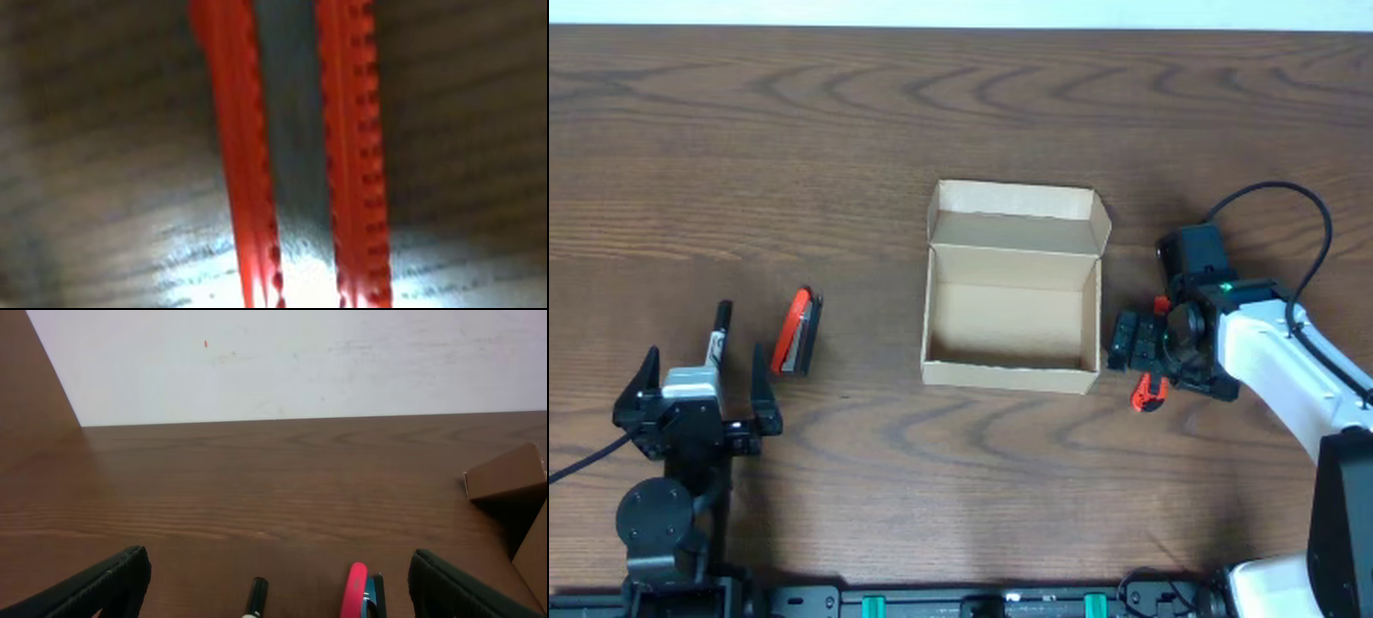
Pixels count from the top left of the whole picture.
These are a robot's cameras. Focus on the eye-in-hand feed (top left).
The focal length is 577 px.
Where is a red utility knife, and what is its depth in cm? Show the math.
Position in the image: (309, 151)
Opposite edges: (230, 207), (383, 198)
Apparent size = sqrt((383 - 230)**2 + (207 - 198)**2) = 153 px
Real size ~ 2.5 cm
Distance from the camera = focal length * real size / apparent size = 577 * 2.5 / 153 = 9.4 cm
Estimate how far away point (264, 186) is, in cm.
9.2
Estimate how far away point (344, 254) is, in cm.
9.4
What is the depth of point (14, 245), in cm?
10.5
